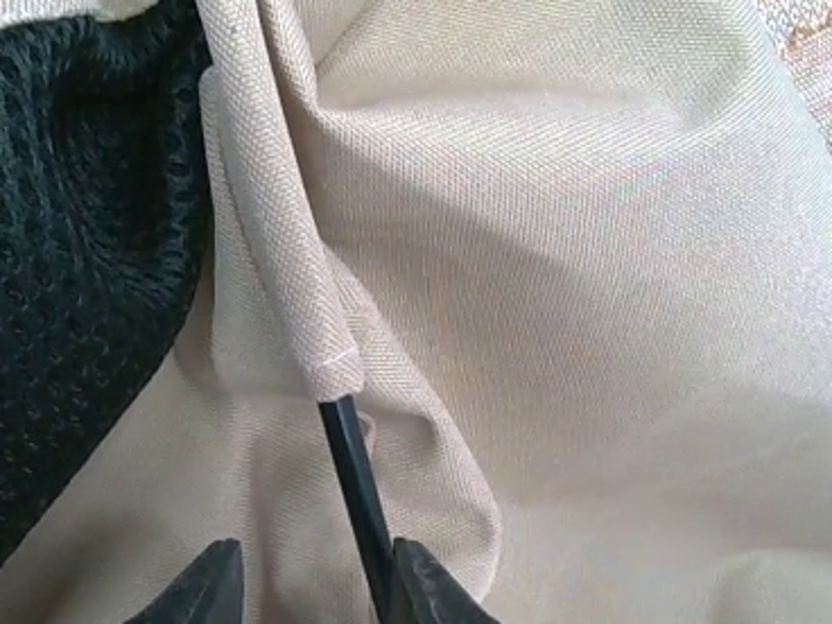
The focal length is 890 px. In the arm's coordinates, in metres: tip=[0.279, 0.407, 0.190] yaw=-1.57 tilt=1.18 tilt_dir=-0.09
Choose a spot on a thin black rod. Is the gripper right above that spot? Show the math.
Thin black rod: pixel (340, 419)
Spot straight below the gripper: (285, 584)
Error right in the image ≈ 0.001 m
Error up in the image ≈ 0.020 m
Image right, in the arm's axes = (cos(yaw), sin(yaw)) = (cos(-1.57), sin(-1.57)) = (0.001, -1.000)
Image up, in the arm's axes = (-sin(yaw), cos(yaw)) = (1.000, 0.001)
Move = error right · image right + error up · image up = 0.001 · (0.001, -1.000) + 0.020 · (1.000, 0.001) = (0.020, -0.001) m
Goal = tip + move = (0.279, 0.407) + (0.020, -0.001) = (0.299, 0.406) m
Length of the move = √(0.020² + (-0.001)²) = 0.02002 m
Lined up (within 0.02 m)? 0.02002 ≥ 0.02, so no
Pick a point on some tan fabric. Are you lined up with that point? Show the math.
Tan fabric: pixel (668, 426)
Spot straight below the gripper: (285, 584)
Error right in the image ≈ 0.086 m
Error up in the image ≈ 0.037 m
Image right, in the arm's axes = (cos(yaw), sin(yaw)) = (cos(-1.57), sin(-1.57)) = (0.001, -1.000)
Image up, in the arm's axes = (-sin(yaw), cos(yaw)) = (1.000, 0.001)
Move = error right · image right + error up · image up = 0.086 · (0.001, -1.000) + 0.037 · (1.000, 0.001) = (0.037, -0.086) m
Goal = tip + move = (0.279, 0.407) + (0.037, -0.086) = (0.316, 0.321) m
Length of the move = √(0.037² + (-0.086)²) = 0.094 m
Lined up (within 0.02 m)? 0.094 ≥ 0.02, so no
